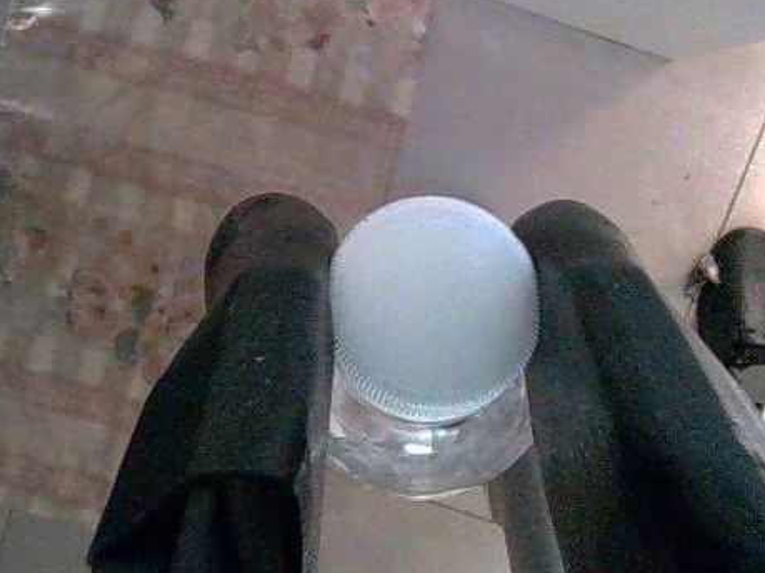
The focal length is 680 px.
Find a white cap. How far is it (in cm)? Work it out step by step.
Location: (432, 277)
Opposite edges: (434, 197), (434, 422)
Size in the image = 422 − 197 = 225 px
Actual size ≈ 2.9 cm
Depth = focal length × actual size ÷ size in the image = 680 × 2.9 ÷ 225 = 8.8 cm
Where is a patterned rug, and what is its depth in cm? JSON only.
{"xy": [199, 60], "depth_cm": 64.2}
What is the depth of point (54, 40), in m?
0.65
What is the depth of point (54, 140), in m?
0.66
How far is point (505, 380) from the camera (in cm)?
8.4
